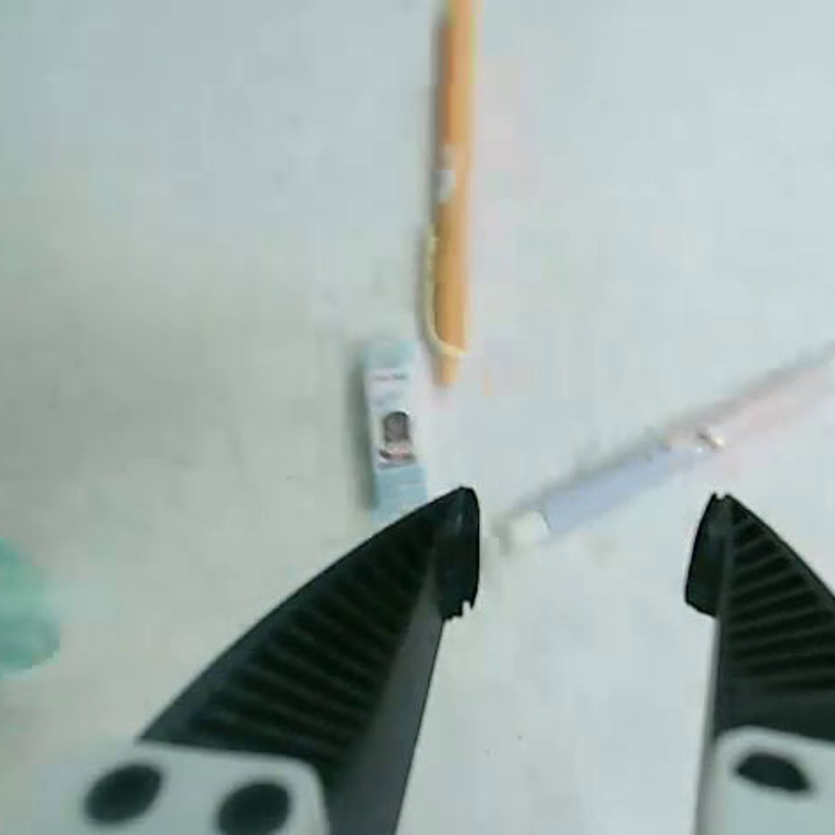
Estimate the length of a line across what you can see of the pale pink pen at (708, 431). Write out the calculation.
True size ~ 14.4 cm
Endpoints: (501, 539), (830, 368)
Size in the image = sqrt((830 - 501)**2 + (539 - 368)**2) = 371 px
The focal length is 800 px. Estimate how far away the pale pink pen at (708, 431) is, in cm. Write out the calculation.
Depth = focal length * true size / size in the image = 800 * 14.4 / 371 = 31.1 cm
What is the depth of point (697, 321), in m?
0.309
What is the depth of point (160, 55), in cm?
28.2
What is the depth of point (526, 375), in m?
0.300
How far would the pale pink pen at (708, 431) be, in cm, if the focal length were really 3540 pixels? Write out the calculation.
Depth = focal length * true size / size in the image = 3540 * 14.4 / 371 = 137.4 cm
